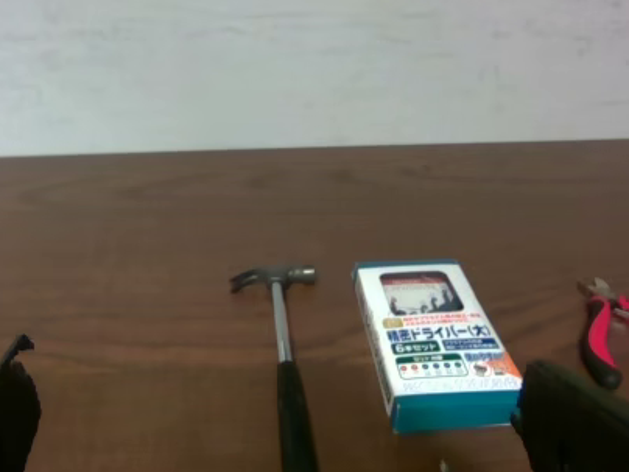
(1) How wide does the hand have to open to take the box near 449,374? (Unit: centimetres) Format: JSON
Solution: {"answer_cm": 7.8}
